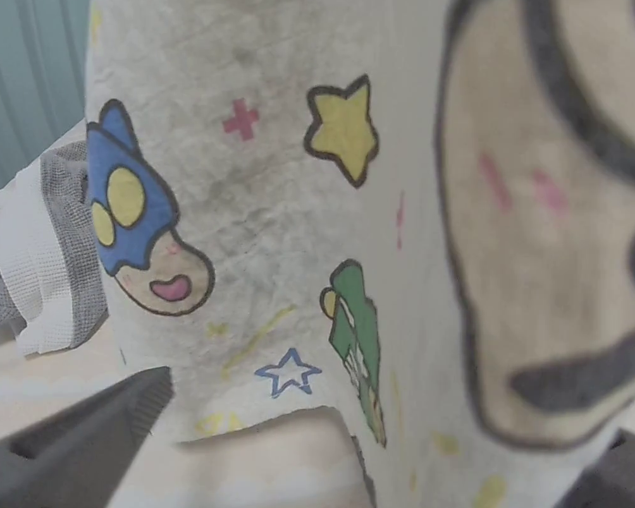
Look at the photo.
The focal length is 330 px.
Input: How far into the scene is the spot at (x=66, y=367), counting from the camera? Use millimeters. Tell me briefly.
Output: 195 mm or so.
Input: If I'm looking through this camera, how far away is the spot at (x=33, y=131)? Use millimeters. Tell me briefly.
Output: Somewhere near 1165 mm.
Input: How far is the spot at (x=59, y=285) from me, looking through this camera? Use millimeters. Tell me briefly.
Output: I'd say 211 mm.
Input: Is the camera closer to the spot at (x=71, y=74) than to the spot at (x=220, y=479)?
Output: No
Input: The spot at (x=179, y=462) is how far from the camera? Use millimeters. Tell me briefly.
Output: It's about 154 mm away.
